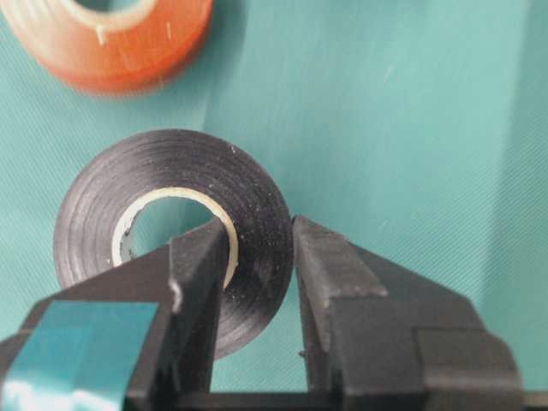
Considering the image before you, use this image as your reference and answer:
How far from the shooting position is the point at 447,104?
0.724 ft

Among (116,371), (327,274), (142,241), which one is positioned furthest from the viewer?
(142,241)

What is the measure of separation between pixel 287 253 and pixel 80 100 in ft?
0.34

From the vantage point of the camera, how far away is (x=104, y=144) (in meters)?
0.21

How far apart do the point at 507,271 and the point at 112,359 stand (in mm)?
182

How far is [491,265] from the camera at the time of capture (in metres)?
0.22

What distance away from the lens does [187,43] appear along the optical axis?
0.20 metres

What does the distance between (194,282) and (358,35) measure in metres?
0.15

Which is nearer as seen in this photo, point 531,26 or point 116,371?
point 116,371

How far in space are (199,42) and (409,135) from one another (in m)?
0.09

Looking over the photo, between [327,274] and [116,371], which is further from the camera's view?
[327,274]

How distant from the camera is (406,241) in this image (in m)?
0.22

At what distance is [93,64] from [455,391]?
16.0 centimetres

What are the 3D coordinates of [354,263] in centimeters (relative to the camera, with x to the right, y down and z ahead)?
(1.7, 1.0, 11.0)

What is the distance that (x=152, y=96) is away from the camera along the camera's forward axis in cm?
21.0

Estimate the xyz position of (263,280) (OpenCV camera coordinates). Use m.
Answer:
(-0.002, 0.019, 0.159)

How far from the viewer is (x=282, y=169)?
21.3cm

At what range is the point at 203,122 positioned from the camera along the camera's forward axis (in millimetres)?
211

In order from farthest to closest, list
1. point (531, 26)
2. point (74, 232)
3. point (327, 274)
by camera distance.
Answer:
point (531, 26), point (74, 232), point (327, 274)

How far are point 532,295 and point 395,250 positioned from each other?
0.190 feet

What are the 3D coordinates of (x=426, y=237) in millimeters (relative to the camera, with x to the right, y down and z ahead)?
(61, 9, 217)

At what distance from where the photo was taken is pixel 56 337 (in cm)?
8.0
